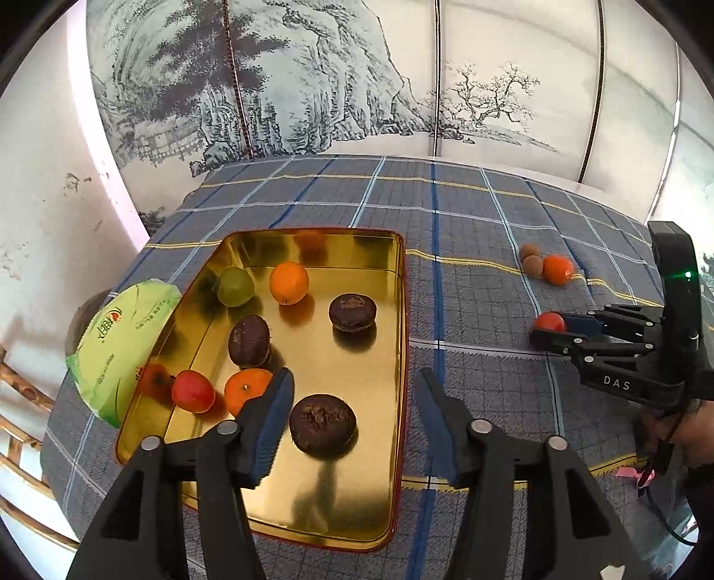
**Question:** Judging by depth from the camera, is the small orange fruit at (288,279) closer or farther than the dark brown wrinkled round fruit at (323,424)?
**Answer:** farther

**Question:** For reaching the dark brown wrinkled round fruit at (323,424), does the small orange fruit at (288,279) go up or down in the picture?
**Answer:** down

**Question:** I'm curious, is the small orange fruit at (288,279) narrower than 2 cm? True or false?
**Answer:** false

**Question:** To end up at the green round fruit at (236,288), does the dark brown wrinkled round fruit at (323,424) have to move farther from the camera or closer to it?
**Answer:** farther

**Question:** what sideways direction should the green round fruit at (236,288) move in to be centred in the image horizontally?
**Answer:** right

